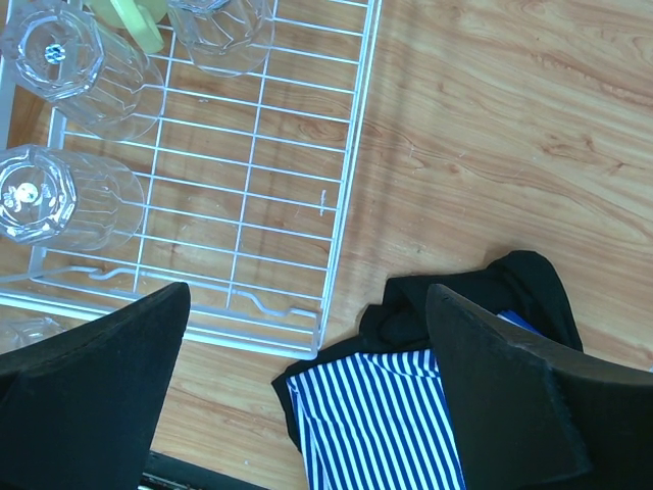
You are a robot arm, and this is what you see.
Prompt: I want to know how far the tumblers located at (51,200) is from the camera. Answer in centimeters.
Response: Depth: 26.4 cm.

Prompt: The spot at pixel (142,26) is how far from the camera in centimeters?
Response: It's roughly 29.1 cm from the lens.

Prompt: distance camera the spot at pixel (99,428)
Answer in centimeters.
Response: It's roughly 9.1 cm from the lens.

Prompt: Is the spot at pixel (309,459) out past 22 cm from the camera?
Response: Yes

Prompt: Depth estimate for the spot at pixel (285,222), please. Answer in centimeters.
Response: Depth: 39.7 cm.

Prompt: depth of the spot at pixel (566,132)
Answer in centimeters.
Response: It's roughly 39.8 cm from the lens.

Prompt: The spot at pixel (539,471) is how far from the camera in centimeters?
Response: 7.5 cm, roughly.

